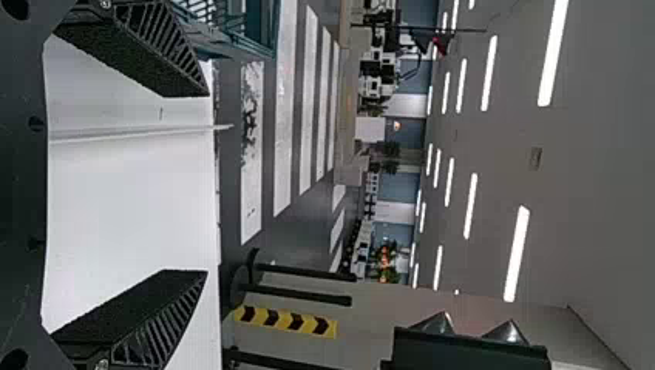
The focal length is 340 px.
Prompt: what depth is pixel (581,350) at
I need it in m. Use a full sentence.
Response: As far as I can tell, pixel (581,350) is 2.26 m from the camera.

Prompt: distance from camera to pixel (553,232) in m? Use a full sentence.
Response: In this image, the depth of pixel (553,232) is roughly 3.19 m.

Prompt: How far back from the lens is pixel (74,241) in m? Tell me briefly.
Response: Along the camera's viewing axis, pixel (74,241) is 0.35 m out.

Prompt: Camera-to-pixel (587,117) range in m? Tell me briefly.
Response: Pixel (587,117) is at a depth of 2.82 m.

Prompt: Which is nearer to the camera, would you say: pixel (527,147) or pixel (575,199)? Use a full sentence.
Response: Comparing pixel (527,147) and pixel (575,199), the smaller distance from the camera belongs to pixel (575,199).

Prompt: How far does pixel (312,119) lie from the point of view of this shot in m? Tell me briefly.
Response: Pixel (312,119) lies at roughly 4.49 m from the camera.

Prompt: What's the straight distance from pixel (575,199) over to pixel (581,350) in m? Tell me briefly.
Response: The distance separating pixel (575,199) and pixel (581,350) is roughly 1.25 m.

